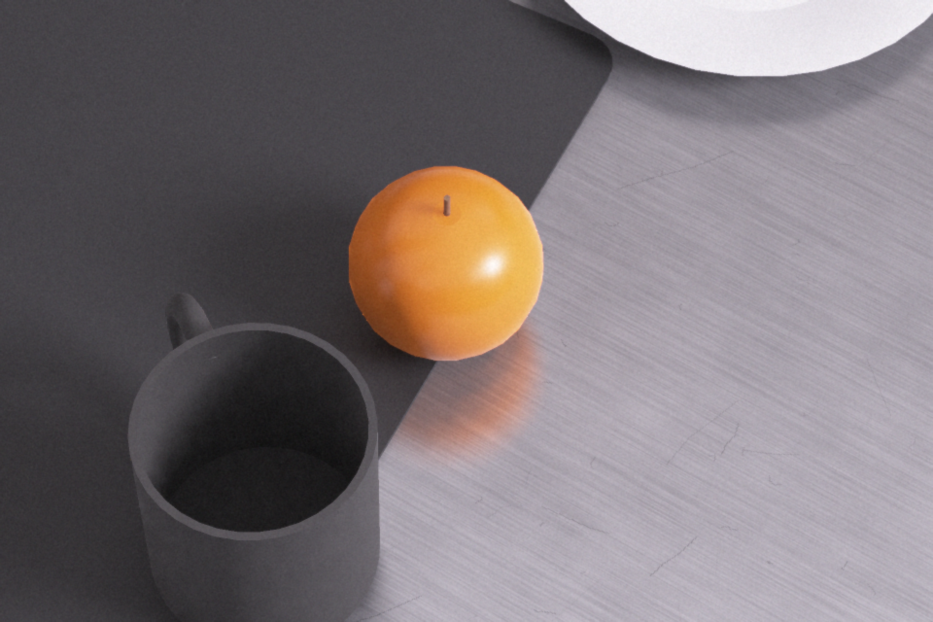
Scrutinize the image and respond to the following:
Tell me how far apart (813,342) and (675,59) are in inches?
5.20

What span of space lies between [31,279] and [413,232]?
162mm

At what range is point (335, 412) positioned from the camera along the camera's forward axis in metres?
0.94

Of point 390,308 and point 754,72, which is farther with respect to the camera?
point 754,72

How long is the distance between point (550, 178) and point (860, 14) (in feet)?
0.48

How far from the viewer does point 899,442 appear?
992mm

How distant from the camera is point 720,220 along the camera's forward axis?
1043 mm

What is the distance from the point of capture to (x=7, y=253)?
40.41 inches

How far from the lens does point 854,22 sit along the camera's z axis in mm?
1078

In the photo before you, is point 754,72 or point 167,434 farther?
point 754,72

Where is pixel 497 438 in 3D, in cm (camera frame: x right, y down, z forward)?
(1.1, 4.8, 99.0)

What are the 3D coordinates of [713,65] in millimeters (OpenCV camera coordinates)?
(99, -98, 1061)

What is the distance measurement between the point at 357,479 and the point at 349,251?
13.1 cm

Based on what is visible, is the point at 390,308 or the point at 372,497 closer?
the point at 372,497

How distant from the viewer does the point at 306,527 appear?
2.851 ft

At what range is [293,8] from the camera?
1.09 m

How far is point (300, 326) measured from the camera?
3.318 feet
